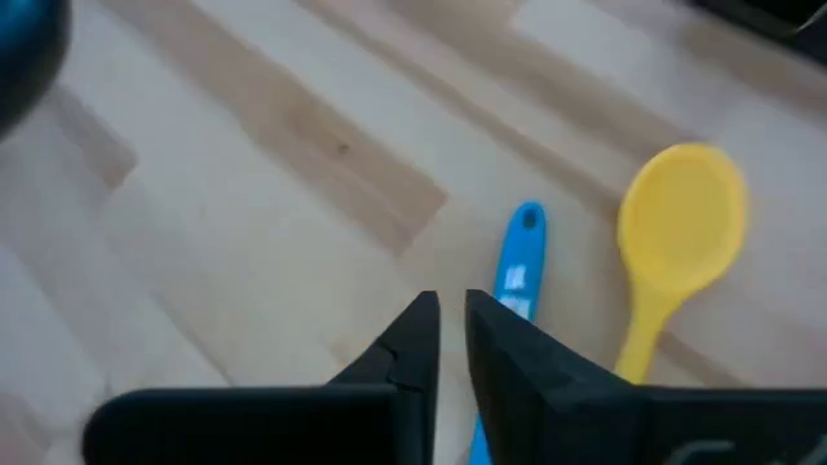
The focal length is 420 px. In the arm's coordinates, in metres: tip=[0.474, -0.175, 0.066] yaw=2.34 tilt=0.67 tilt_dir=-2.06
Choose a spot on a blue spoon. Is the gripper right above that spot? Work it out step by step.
Blue spoon: at (518, 279)
Where the gripper would land: (481, 328)
Offset right in the image: about 0.017 m
Offset up in the image: about 0.019 m
Image right, in the arm's axes = (cos(yaw), sin(yaw)) = (cos(2.34), sin(2.34)) = (-0.696, 0.718)
Image up, in the arm's axes = (-sin(yaw), cos(yaw)) = (-0.718, -0.696)
Move = offset right * image right + offset up * image up = 0.017 * (-0.696, 0.718) + 0.019 * (-0.718, -0.696) = (-0.025, -0.001) m
Goal = tip + move = (0.474, -0.175) + (-0.025, -0.001) = (0.449, -0.176) m
Length of the move = sqrt((-0.025)^2 + (-0.001)^2) = 0.025 m
Lined up (within 0.02 m)? 0.025 >= 0.02, so no
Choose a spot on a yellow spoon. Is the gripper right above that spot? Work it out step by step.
Yellow spoon: at (672, 233)
Where the gripper would land: (481, 328)
Offset right in the image: about 0.078 m
Offset up in the image: about 0.036 m
Image right, in the arm's axes = (cos(yaw), sin(yaw)) = (cos(2.34), sin(2.34)) = (-0.696, 0.718)
Image up, in the arm's axes = (-sin(yaw), cos(yaw)) = (-0.718, -0.696)
Move = offset right * image right + offset up * image up = 0.078 * (-0.696, 0.718) + 0.036 * (-0.718, -0.696) = (-0.080, 0.031) m
Goal = tip + move = (0.474, -0.175) + (-0.080, 0.031) = (0.394, -0.144) m
Length of the move = sqrt((-0.080)^2 + 0.031^2) = 0.086 m
Lined up (within 0.02 m)? 0.086 >= 0.02, so no
